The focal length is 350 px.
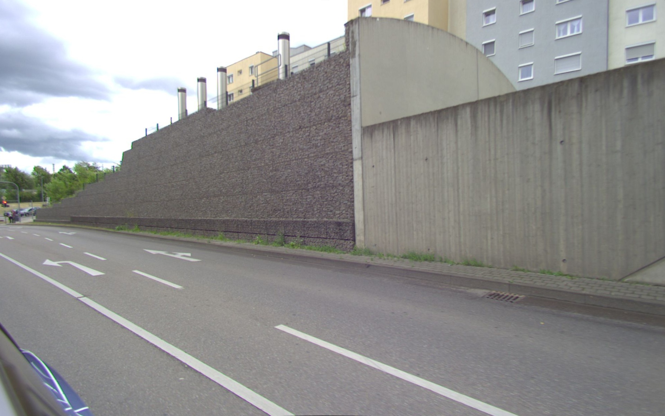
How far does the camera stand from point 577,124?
566cm

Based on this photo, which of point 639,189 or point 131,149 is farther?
point 131,149

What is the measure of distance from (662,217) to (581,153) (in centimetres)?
138

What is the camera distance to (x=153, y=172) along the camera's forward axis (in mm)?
21417

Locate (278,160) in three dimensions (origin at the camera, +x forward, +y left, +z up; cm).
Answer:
(1217, 171, 158)

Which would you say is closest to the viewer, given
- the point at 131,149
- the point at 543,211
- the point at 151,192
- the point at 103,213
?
the point at 543,211

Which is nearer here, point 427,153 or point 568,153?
point 568,153

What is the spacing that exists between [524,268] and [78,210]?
40.5m

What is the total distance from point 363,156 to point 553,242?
4595 mm

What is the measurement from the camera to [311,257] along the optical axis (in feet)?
29.8

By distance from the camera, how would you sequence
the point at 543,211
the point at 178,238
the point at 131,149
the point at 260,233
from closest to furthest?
1. the point at 543,211
2. the point at 260,233
3. the point at 178,238
4. the point at 131,149

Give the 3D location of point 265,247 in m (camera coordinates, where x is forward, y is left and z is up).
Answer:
(11.47, 2.06, -1.32)

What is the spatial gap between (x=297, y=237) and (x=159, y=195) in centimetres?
1315

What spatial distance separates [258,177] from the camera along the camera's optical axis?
42.9 feet

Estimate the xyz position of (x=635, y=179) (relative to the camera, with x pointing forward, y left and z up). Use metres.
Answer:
(5.19, -4.62, 0.40)

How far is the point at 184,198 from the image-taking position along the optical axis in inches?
702

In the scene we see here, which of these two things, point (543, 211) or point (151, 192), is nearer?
point (543, 211)

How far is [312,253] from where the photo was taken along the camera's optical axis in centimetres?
972

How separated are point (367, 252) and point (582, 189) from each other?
4675mm

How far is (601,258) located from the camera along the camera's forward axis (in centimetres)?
553

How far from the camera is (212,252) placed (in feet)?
40.4

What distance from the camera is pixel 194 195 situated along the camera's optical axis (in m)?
17.1

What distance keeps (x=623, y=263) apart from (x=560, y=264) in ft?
2.75
